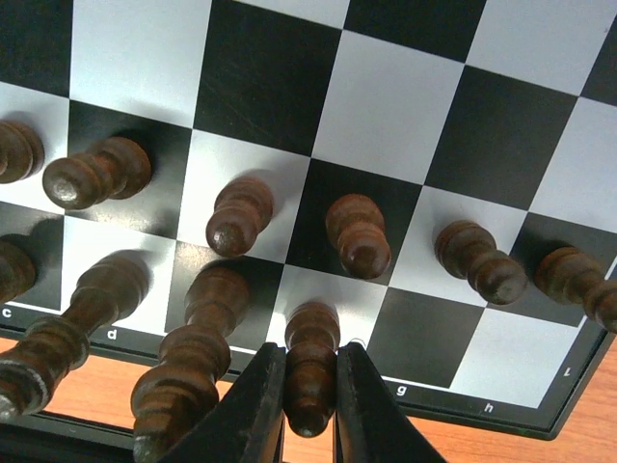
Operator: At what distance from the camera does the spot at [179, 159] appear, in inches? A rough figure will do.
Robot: It's 4 in away.
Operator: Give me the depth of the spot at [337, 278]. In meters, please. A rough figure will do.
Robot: Roughly 0.11 m from the viewpoint.
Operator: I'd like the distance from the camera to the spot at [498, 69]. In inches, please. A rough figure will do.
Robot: Somewhere near 4 in.
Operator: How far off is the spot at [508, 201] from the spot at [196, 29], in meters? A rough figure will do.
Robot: About 0.09 m, straight-line.
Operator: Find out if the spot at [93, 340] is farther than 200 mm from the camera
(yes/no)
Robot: no
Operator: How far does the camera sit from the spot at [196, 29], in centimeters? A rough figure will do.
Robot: The depth is 9 cm.
